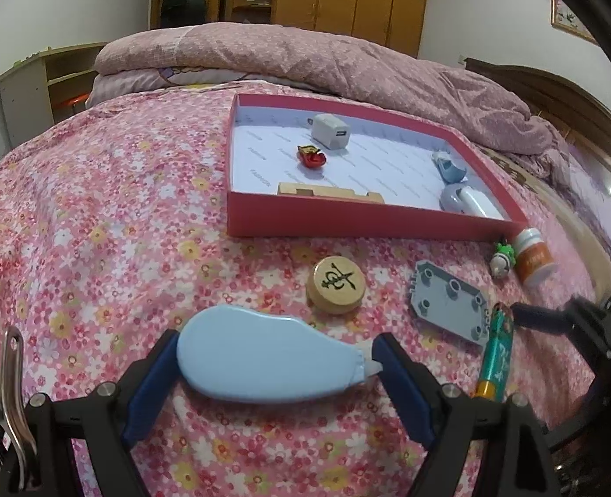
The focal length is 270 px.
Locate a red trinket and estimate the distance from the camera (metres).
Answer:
(312, 156), 0.209 metres

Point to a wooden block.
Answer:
[328, 191]

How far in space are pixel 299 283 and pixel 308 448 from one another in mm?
85

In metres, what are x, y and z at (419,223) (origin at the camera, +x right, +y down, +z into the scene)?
(0.077, -0.017, 0.169)

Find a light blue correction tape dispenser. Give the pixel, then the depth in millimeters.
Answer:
(271, 365), 95 millimeters

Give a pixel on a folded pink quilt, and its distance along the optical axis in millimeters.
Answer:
[332, 62], 616 millimeters

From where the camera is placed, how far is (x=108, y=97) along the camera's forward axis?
1.747 ft

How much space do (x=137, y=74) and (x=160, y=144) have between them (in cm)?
61.6

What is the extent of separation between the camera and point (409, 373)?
0.270 feet

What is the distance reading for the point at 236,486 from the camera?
7.4 cm

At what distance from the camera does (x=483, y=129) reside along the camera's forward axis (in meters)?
0.627

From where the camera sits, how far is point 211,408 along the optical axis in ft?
0.310

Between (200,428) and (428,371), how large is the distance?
93 mm

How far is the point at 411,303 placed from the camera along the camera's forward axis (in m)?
0.143

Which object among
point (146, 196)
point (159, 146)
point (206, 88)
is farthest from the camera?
point (206, 88)

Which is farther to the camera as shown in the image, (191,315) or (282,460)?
(191,315)

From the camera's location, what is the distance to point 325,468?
8.5 centimetres

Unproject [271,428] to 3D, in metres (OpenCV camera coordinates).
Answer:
(-0.013, 0.076, 0.094)

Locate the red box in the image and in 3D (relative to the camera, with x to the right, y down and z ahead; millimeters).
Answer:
(332, 224), at (16, -14, 159)

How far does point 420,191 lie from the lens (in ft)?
0.761

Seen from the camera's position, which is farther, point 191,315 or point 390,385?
point 191,315

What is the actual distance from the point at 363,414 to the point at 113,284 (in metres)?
0.147

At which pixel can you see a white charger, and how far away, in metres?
(331, 132), 0.230 metres
